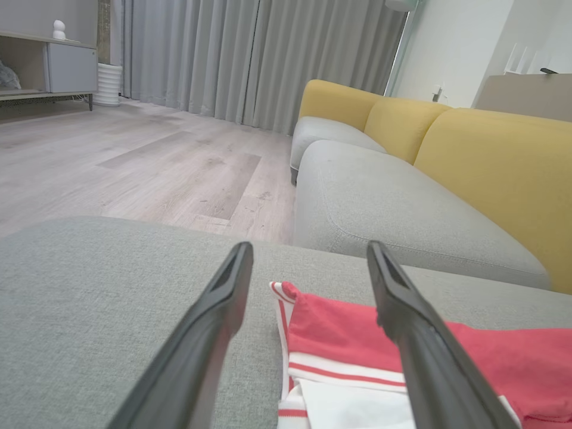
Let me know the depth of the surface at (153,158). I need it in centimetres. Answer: 174.6 centimetres
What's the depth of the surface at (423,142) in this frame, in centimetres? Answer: 151.3 centimetres
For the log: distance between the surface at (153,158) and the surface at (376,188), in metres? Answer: 1.417 metres
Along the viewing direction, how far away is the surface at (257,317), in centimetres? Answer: 25.4 centimetres
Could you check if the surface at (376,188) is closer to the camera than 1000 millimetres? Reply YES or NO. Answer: YES
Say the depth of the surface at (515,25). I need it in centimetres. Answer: 145.7 centimetres
